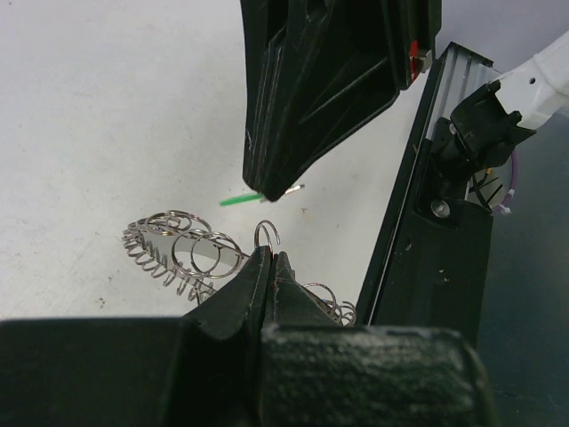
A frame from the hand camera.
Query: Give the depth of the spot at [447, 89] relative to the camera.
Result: About 632 mm
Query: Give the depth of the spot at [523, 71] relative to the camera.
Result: About 391 mm
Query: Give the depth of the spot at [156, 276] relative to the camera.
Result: About 393 mm
